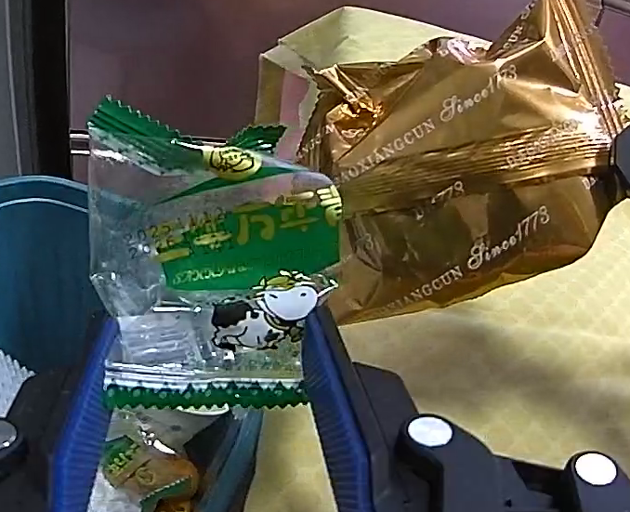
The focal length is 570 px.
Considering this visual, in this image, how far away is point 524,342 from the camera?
224mm

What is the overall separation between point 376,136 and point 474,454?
92 mm

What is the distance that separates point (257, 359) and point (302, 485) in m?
0.061

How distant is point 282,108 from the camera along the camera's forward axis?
51.7 cm

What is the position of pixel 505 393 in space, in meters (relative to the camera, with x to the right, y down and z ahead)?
(0.073, 0.052, 0.204)

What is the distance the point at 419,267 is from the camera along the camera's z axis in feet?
0.490

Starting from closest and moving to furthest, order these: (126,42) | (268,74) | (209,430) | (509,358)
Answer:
(509,358) < (209,430) < (268,74) < (126,42)

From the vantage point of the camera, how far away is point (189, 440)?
34.5 centimetres

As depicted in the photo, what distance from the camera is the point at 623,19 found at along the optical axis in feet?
2.346

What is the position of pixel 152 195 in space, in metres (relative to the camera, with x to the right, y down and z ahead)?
(-0.036, -0.013, 0.124)

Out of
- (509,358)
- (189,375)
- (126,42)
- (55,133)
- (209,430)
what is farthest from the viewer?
(55,133)

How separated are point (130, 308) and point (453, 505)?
0.084m

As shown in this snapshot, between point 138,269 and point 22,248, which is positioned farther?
point 22,248

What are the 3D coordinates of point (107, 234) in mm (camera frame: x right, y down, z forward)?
(-48, -4, 126)

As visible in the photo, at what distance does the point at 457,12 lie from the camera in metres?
0.668

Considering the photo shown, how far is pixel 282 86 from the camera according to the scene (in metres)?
0.500

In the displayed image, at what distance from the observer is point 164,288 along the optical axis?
0.412 ft

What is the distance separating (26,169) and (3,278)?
38.9 cm

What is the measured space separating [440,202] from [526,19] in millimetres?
59

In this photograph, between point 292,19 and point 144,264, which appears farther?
point 292,19

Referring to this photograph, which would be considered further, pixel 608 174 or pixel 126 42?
pixel 126 42

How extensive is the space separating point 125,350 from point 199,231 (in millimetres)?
31

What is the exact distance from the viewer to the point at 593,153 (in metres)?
0.135
